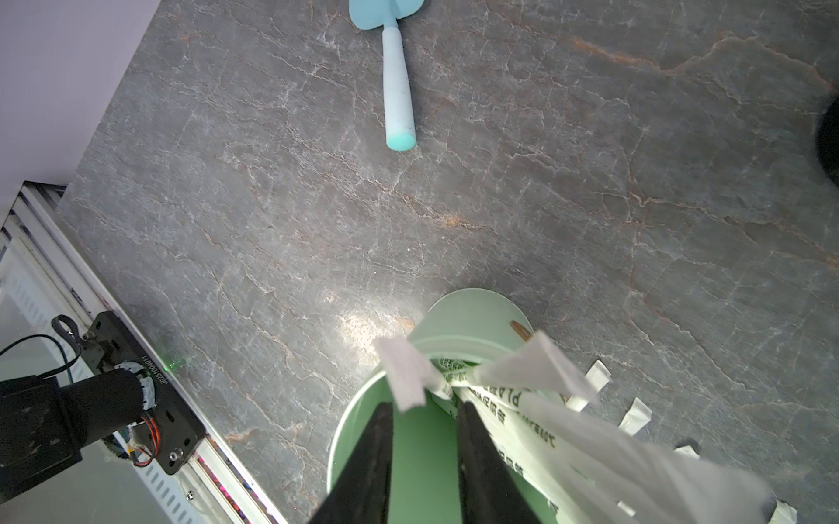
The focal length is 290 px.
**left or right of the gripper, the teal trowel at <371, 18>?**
For alignment with the teal trowel at <371, 18>, the direction of travel is left.

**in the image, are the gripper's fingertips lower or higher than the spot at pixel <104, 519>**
In the image, the gripper's fingertips appear higher than the spot at pixel <104, 519>.

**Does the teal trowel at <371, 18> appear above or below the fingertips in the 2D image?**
The teal trowel at <371, 18> appears above the fingertips in the 2D image.

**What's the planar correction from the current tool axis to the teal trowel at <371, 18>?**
The alignment correction needed for the teal trowel at <371, 18> in the gripper frame is 4.9 cm left and 14.8 cm up.

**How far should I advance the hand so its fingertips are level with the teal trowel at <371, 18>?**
The gripper's remaining advance to be level with the teal trowel at <371, 18> is 26.7 cm.

